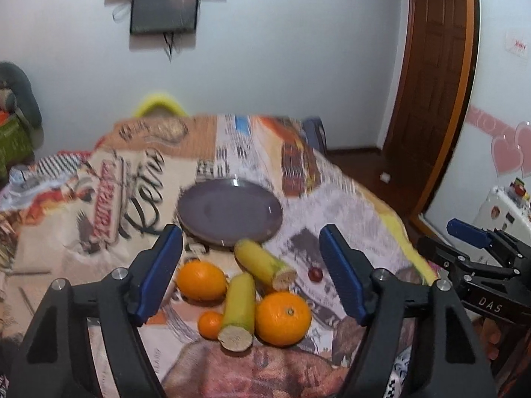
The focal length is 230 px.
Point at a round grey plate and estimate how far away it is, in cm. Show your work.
Position in the image: (231, 213)
Opposite edges: (177, 202), (282, 222)
Size in pixels = sqrt((282 - 177)**2 + (222 - 202)**2) = 107 px
True size ~ 19.3 cm
Distance from the camera = focal length * true size / size in pixels = 230 * 19.3 / 107 = 41.5 cm
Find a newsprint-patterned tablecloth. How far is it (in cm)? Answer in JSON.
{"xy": [326, 188], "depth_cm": 52.7}
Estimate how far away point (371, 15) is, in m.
1.477
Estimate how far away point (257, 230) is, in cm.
38.8
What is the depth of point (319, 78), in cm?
163.8
